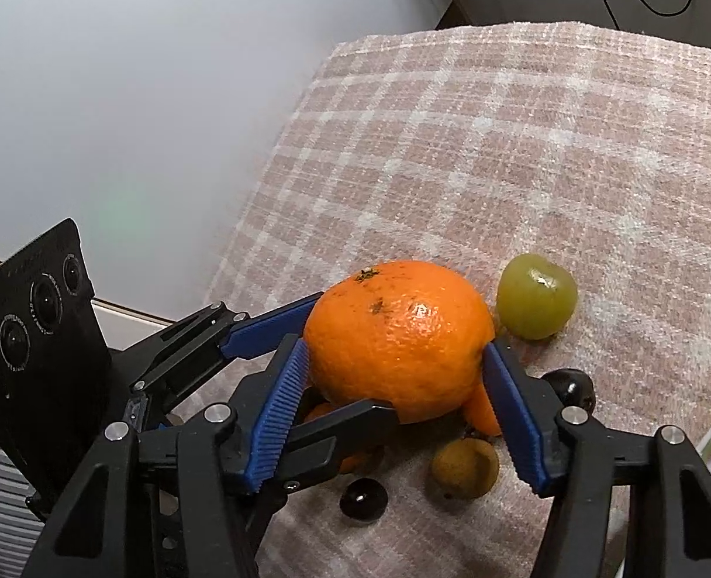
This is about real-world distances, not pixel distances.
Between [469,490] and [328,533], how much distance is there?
0.345 feet

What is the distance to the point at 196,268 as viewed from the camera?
0.345 meters

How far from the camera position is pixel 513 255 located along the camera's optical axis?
0.156 metres

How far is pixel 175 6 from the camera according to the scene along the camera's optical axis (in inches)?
8.57

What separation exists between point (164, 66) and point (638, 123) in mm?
355

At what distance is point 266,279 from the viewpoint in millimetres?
267

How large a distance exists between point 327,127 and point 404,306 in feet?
0.714

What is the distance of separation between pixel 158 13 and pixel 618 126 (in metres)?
0.360

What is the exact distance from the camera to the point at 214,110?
293 mm

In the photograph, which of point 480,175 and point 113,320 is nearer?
point 480,175

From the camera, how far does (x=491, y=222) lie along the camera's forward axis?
0.167 metres

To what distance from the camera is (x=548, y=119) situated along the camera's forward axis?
156mm

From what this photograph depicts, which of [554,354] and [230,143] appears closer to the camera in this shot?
[554,354]

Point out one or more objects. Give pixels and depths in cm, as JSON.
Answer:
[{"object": "large orange", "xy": [398, 339], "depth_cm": 10.6}, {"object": "yellow-brown fruit", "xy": [465, 468], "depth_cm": 12.1}, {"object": "dark cherry", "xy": [364, 497], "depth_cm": 15.4}, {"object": "green fruit", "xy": [535, 295], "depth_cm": 12.1}]

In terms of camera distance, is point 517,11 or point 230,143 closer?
point 230,143

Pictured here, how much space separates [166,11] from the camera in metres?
0.215

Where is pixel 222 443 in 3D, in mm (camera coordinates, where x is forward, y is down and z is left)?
(74, 36, 31)

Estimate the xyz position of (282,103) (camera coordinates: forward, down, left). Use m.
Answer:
(0.332, -0.188, 0.080)
